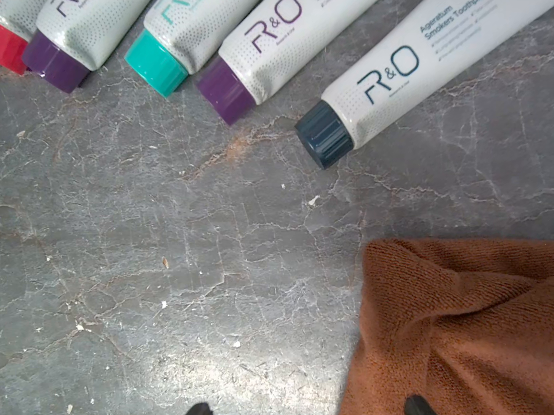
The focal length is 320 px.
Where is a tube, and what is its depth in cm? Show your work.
Pixel: (480, 5)
Endpoints: (415, 8), (461, 71)
Size in pixels = √((461 − 415)² + (71 − 8)²) = 78 px
Real size ≈ 3.5 cm
Distance from the camera = focal length × real size ÷ size in pixels = 320 × 3.5 ÷ 78 = 14.4 cm
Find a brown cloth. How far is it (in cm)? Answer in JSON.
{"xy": [549, 341], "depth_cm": 14.1}
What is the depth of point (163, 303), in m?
0.20
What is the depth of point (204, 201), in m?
0.20
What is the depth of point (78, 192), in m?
0.21
